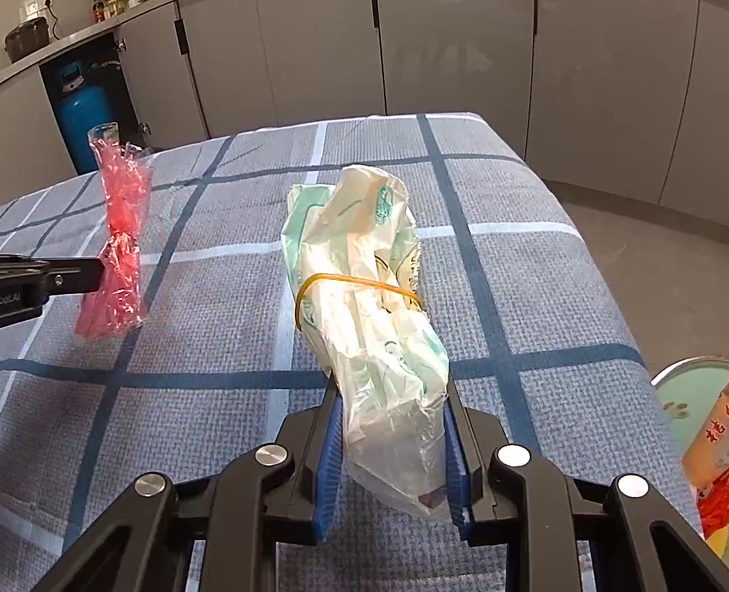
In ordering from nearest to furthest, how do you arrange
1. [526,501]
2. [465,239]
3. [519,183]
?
1. [526,501]
2. [465,239]
3. [519,183]

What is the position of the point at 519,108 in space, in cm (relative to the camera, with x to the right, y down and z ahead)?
(41.2, -50.5, 94.0)

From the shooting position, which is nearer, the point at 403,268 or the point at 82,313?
the point at 403,268

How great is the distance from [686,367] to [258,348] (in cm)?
32.4

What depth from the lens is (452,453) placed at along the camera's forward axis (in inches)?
3.22

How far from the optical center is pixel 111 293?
18.6cm

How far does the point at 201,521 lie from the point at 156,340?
0.581 feet

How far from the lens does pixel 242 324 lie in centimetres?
21.6

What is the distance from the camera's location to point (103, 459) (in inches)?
6.33

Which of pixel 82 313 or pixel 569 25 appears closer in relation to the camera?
pixel 82 313

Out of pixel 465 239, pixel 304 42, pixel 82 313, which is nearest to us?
pixel 82 313

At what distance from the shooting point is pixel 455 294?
213 mm

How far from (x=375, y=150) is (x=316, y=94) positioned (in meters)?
0.993

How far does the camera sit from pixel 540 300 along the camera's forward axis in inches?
7.91

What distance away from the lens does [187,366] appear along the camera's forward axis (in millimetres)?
199

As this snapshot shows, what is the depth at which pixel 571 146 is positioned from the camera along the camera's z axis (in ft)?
3.092

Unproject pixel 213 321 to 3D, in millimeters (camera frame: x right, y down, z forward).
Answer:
(-87, 15, 221)

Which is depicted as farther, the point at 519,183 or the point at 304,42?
the point at 304,42

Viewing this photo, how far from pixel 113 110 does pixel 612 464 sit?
2.154 meters

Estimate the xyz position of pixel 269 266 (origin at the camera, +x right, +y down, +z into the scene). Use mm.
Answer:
(-60, -18, 248)

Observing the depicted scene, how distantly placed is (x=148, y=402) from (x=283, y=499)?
15.4cm

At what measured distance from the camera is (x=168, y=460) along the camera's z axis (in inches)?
6.29

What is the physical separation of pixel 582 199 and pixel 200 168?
1.064 metres
